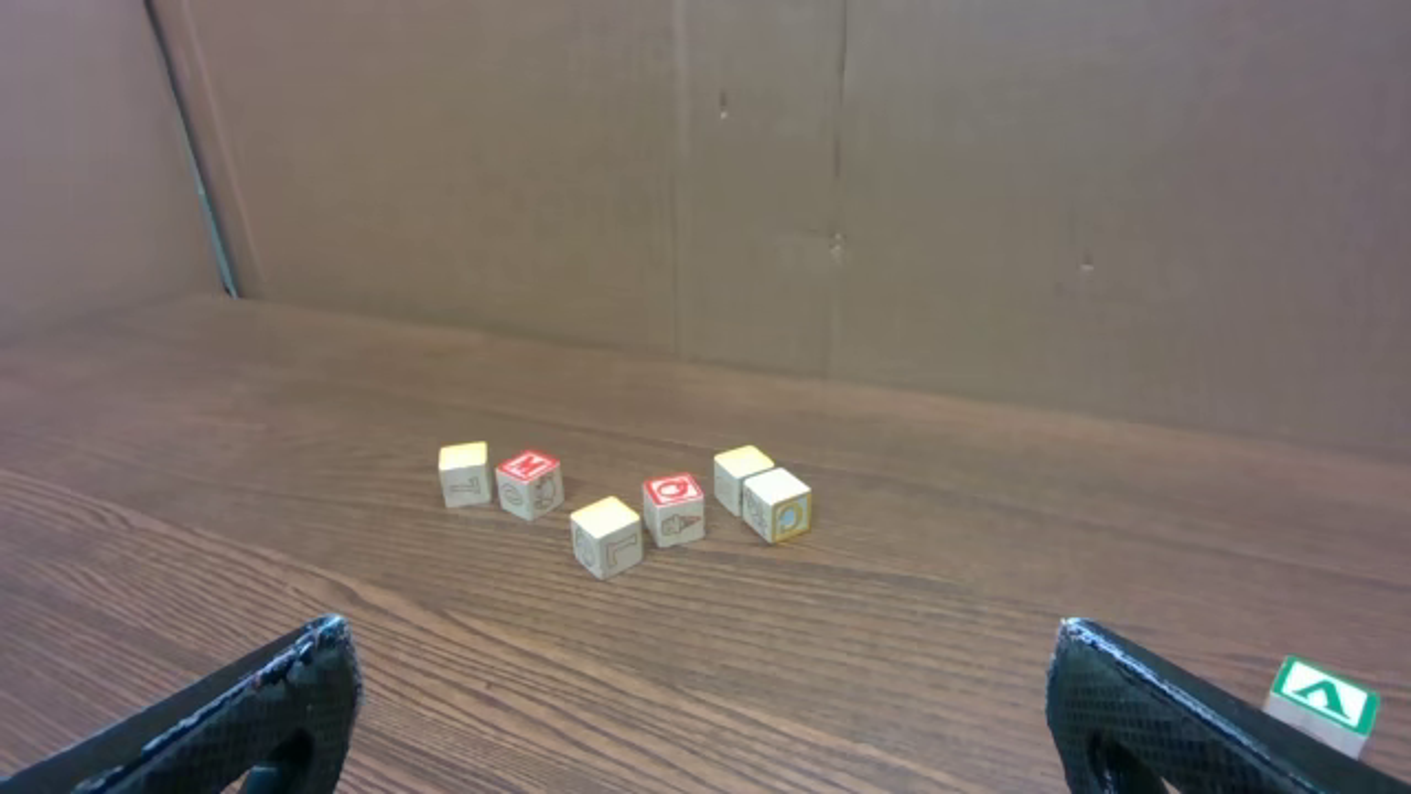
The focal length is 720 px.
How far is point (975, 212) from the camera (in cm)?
55.4
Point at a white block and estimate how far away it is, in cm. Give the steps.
Position in the image: (605, 521)
Edge pixels: (593, 503), (621, 570)
Size in pixels = sqrt((621 - 593)**2 + (570 - 503)**2) = 73 px
Actual size ~ 4.1 cm
Distance from the camera = focal length * actual size / size in pixels = 720 * 4.1 / 73 = 40.4 cm
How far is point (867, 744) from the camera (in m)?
0.300
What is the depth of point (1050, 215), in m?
0.533
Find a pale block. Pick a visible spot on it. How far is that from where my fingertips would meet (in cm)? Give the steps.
Where the fingertips would meet: at (697, 656), depth ~ 9.5 cm
Pale block: at (532, 473), depth ~ 45.1 cm
Forward = object depth - fingertip depth = 45.1 - 9.5 = 35.6 cm
Right of the fingertips ~ -10.5 cm
Down from the fingertips ~ 1.5 cm
Total distance = sqrt(forward**2 + right**2 + down**2) = sqrt(35.6**2 + (-10.5)**2 + 1.5**2) = 37.1 cm
